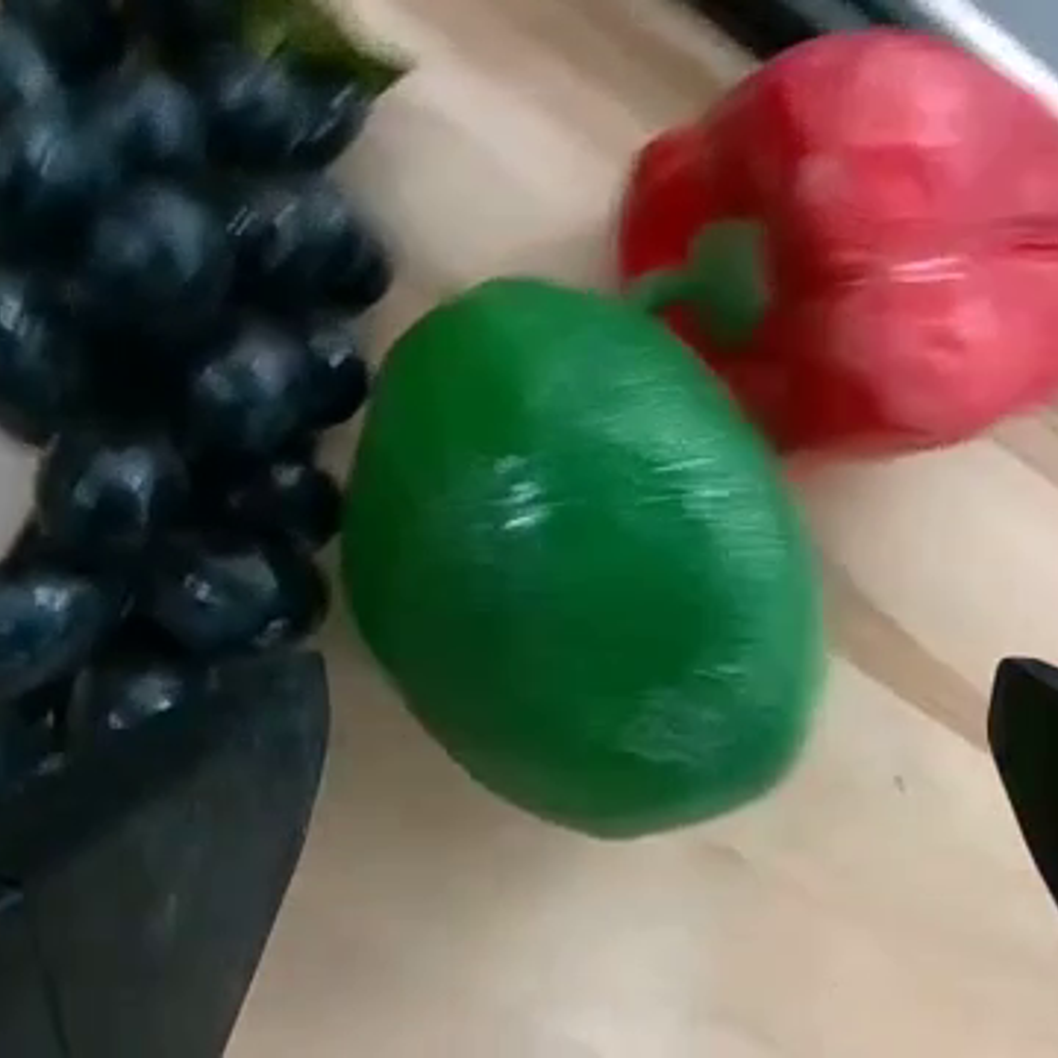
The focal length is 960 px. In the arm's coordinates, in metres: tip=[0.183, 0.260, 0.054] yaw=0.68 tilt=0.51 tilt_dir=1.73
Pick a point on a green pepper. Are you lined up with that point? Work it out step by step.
Green pepper: at (586, 592)
Where the gripper would land: (639, 693)
Gap right in the picture ≈ -0.007 m
Gap up in the picture ≈ 0.013 m
Picture right, in the arm's axes = (cos(yaw), sin(yaw)) = (cos(0.68), sin(0.68)) = (0.778, 0.629)
Picture up, in the arm's axes = (-sin(yaw), cos(yaw)) = (-0.629, 0.778)
Move = gap right × picture right + gap up × picture up = -0.007 × (0.778, 0.629) + 0.013 × (-0.629, 0.778) = (-0.014, 0.006) m
Target = tip + move = (0.183, 0.260) + (-0.014, 0.006) = (0.169, 0.266) m
Length of the move = √((-0.014)² + 0.006²) = 0.015 m
Lined up (within 0.02 m)? 0.015 < 0.02, so yes
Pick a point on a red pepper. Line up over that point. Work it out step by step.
Red pepper: at (883, 227)
Where the gripper would land: (639, 693)
Gap right in the picture ≈ 0.045 m
Gap up in the picture ≈ 0.072 m
Picture right, in the arm's axes = (cos(yaw), sin(yaw)) = (cos(0.68), sin(0.68)) = (0.778, 0.629)
Picture up, in the arm's axes = (-sin(yaw), cos(yaw)) = (-0.629, 0.778)
Move = gap right × picture right + gap up × picture up = 0.045 × (0.778, 0.629) + 0.072 × (-0.629, 0.778) = (-0.010, 0.084) m
Target = tip + move = (0.183, 0.260) + (-0.010, 0.084) = (0.173, 0.344) m
Length of the move = √((-0.010)² + 0.084²) = 0.085 m
Lined up already (within 0.02 m)? 0.085 ≥ 0.02, so no
